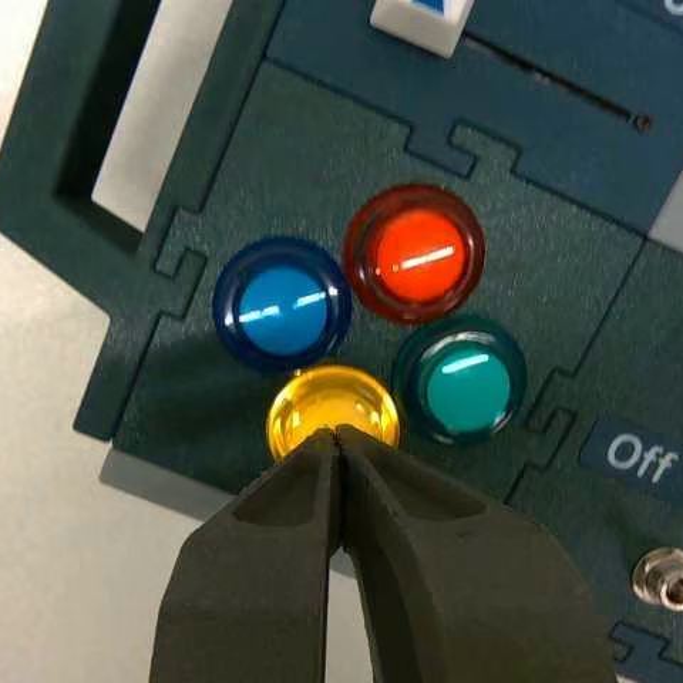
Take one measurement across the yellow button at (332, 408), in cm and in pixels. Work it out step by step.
True size: about 3.2 cm
Edge pixels: (266, 416), (394, 401)
Apparent size = sqrt((394 - 266)^2 + (416 - 401)^2) = 129 px
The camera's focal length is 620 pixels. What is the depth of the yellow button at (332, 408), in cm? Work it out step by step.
Distance from the camera = focal length * true size / apparent size = 620 * 3.2 / 129 = 15.4 cm
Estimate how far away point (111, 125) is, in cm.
14.8
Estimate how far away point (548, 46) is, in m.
0.14
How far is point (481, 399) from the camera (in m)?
0.15
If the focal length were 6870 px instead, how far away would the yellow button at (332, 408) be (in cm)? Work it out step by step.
Distance from the camera = focal length * true size / apparent size = 6870 * 3.2 / 129 = 170.4 cm
